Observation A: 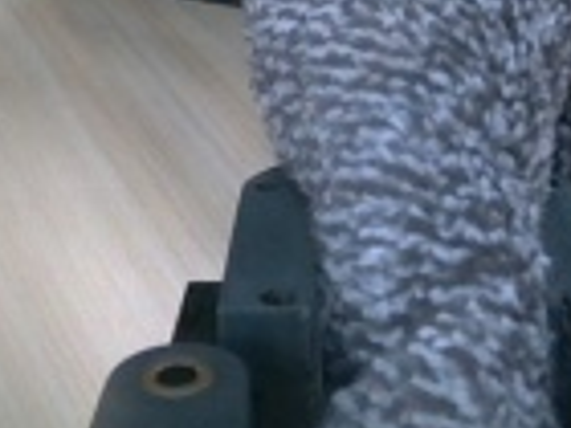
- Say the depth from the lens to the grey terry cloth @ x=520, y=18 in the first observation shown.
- 4 inches.
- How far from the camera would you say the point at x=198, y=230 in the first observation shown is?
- 7 inches.
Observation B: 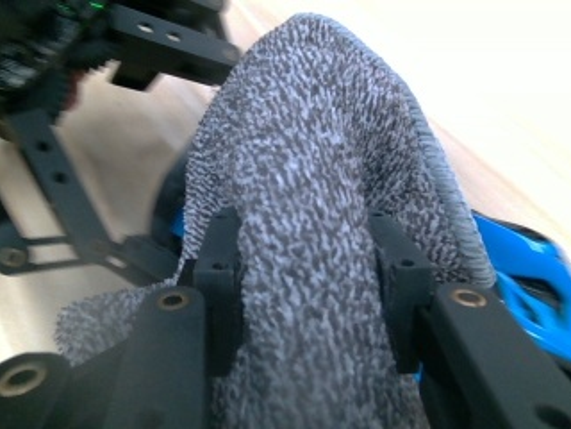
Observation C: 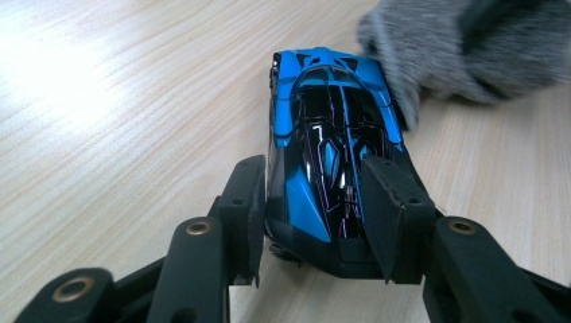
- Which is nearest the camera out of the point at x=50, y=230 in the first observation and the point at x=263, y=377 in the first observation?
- The point at x=263, y=377 in the first observation.
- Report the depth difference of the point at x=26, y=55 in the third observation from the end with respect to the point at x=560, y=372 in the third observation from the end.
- 5 inches.
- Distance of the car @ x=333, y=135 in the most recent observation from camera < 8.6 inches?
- Yes.
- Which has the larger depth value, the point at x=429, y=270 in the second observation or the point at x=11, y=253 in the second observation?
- The point at x=11, y=253 in the second observation.
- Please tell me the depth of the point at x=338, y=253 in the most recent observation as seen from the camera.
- 3 inches.
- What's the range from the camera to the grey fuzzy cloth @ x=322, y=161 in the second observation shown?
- 3 inches.
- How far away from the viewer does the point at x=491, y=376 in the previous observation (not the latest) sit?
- 2 inches.
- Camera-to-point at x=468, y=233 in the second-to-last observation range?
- 4 inches.
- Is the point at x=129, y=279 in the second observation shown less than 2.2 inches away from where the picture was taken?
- No.
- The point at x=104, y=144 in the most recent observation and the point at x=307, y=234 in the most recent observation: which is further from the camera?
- The point at x=104, y=144 in the most recent observation.
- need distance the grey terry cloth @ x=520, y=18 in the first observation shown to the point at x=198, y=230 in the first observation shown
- 4 inches.
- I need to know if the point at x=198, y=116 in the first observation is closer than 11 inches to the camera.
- Yes.
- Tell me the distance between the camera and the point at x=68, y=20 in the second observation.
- 4 inches.
